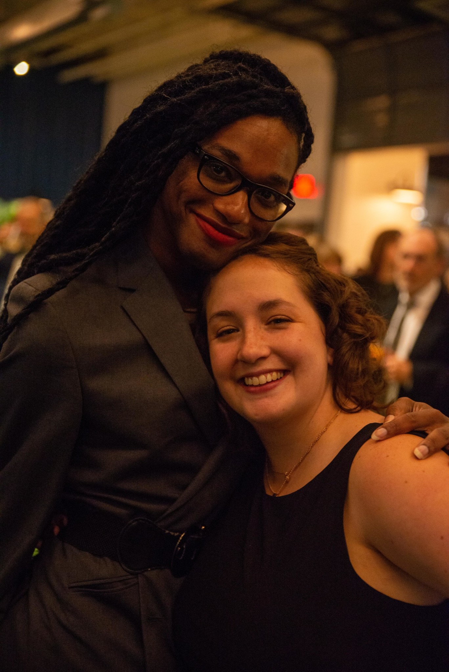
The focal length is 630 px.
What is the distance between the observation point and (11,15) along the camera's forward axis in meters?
6.36

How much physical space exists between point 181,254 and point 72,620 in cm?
80

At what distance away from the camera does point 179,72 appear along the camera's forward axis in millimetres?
1422

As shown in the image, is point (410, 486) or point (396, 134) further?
point (396, 134)

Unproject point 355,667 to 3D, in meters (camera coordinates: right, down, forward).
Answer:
(0.22, 0.55, 1.04)

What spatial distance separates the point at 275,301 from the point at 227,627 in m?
0.64

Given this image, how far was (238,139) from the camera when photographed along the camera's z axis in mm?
1292

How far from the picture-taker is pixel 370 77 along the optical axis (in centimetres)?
648

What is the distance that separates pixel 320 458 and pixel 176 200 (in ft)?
2.07

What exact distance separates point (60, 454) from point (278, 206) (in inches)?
28.2

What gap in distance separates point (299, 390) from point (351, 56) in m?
6.26

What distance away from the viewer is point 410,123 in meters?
6.12

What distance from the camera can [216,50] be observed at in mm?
1433

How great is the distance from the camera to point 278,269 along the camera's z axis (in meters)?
1.36

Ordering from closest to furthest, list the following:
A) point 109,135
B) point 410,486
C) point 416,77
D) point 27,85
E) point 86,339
point 410,486 → point 86,339 → point 109,135 → point 27,85 → point 416,77

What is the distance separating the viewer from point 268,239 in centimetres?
146

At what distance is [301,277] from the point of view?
137 cm

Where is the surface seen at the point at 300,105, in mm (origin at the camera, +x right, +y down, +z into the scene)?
(168, -512, 1389)

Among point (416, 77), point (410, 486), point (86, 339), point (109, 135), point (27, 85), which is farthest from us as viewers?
point (416, 77)

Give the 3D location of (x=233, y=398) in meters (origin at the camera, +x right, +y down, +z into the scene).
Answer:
(0.02, 0.13, 1.32)

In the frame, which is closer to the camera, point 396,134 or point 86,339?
point 86,339

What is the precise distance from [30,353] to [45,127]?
6.27 m
